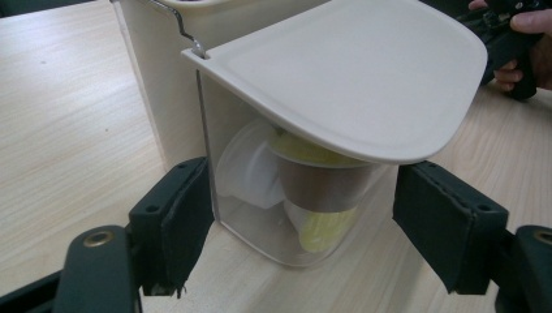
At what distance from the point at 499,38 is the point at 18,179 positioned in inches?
17.60

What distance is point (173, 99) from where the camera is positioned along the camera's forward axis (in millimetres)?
135

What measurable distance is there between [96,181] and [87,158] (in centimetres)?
2.7

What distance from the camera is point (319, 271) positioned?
0.179 metres

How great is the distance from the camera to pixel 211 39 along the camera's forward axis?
4.38 inches

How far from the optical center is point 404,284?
179mm

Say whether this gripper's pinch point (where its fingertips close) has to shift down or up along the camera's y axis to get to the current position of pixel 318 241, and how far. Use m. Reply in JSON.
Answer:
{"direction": "down", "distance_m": 0.045}

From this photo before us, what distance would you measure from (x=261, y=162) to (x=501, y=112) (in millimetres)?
335

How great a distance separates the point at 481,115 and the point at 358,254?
0.827ft

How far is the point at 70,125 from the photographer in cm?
24.2

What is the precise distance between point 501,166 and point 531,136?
81 mm

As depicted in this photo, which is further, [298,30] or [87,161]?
[87,161]

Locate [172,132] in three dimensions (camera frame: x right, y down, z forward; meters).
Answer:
(-0.058, -0.014, 0.159)

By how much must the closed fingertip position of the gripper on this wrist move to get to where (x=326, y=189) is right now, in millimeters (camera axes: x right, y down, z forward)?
(11, 6, 1)

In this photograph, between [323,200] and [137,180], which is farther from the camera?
[137,180]

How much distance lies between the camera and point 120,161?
221 millimetres

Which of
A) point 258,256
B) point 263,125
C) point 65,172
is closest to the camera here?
point 263,125

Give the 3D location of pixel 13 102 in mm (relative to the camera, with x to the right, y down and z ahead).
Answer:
(-238, -49, 254)

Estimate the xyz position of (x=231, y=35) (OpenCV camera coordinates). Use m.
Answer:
(-0.019, -0.051, 0.118)

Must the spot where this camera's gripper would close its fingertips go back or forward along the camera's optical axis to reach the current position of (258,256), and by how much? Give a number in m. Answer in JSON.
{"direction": "forward", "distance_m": 0.068}

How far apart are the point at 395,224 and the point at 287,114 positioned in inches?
6.20

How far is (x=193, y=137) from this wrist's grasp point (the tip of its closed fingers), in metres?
0.066

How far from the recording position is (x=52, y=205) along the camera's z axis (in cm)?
19.0

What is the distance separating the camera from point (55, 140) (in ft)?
0.750

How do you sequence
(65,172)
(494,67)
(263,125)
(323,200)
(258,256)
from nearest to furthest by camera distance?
1. (323,200)
2. (263,125)
3. (258,256)
4. (65,172)
5. (494,67)

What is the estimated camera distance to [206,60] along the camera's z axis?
0.341 ft

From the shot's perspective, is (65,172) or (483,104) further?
(483,104)
